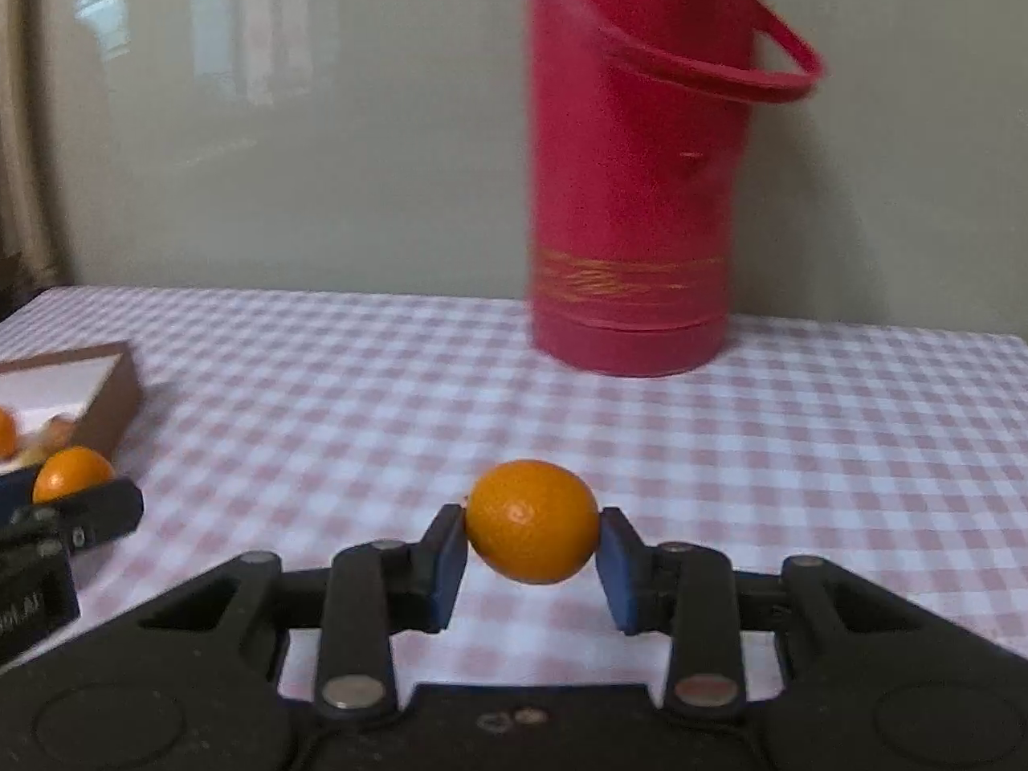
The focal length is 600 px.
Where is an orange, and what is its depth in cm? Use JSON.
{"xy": [531, 513], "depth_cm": 13.3}
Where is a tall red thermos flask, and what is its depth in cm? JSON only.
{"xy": [647, 13], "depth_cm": 29.3}
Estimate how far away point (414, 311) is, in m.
0.504
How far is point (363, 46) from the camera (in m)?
0.471
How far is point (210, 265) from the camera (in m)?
0.613
